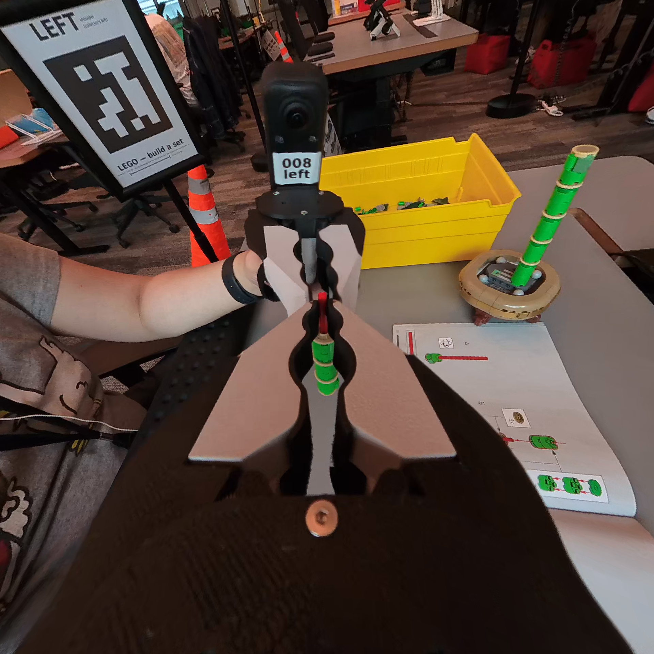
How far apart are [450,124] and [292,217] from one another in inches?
124.90

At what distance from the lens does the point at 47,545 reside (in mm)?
264

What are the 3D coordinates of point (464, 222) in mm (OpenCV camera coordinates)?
(181, -137, 361)

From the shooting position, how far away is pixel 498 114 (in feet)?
7.97

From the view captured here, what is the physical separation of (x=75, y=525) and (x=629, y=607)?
46.8 centimetres

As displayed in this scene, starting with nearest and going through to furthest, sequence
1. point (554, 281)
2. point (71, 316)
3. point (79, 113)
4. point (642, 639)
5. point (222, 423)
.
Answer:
point (222, 423), point (642, 639), point (554, 281), point (71, 316), point (79, 113)

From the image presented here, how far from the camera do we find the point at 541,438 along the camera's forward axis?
0.25 metres

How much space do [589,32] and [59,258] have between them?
14.440ft

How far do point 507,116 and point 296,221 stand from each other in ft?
10.60

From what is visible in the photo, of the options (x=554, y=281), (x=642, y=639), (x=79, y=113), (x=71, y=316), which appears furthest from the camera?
(x=79, y=113)

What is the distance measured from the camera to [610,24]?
265.0 cm

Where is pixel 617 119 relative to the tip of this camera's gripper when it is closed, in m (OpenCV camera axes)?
(2.187, -1.547, 1.909)

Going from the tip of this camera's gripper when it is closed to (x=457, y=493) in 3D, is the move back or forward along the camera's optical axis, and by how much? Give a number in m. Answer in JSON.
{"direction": "back", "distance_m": 0.096}

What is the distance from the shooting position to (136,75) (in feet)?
1.82

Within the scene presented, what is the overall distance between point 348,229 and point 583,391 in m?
0.28

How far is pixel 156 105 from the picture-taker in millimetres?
598

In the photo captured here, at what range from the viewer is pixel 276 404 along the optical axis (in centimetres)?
7.8

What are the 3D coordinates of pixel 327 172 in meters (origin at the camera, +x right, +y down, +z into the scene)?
(0.002, -0.289, 0.512)

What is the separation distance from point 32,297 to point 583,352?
626 mm

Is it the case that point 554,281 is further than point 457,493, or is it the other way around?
point 554,281

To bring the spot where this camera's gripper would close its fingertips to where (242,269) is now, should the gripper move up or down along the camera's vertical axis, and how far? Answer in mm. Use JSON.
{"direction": "up", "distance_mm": 55}

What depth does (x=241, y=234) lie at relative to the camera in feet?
6.43

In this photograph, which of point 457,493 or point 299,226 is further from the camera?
point 299,226

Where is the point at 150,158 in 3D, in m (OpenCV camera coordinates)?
(-0.415, -0.396, 0.643)

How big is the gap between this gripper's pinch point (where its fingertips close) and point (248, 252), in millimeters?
209

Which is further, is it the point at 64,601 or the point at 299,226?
the point at 299,226

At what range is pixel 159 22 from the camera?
7.721ft
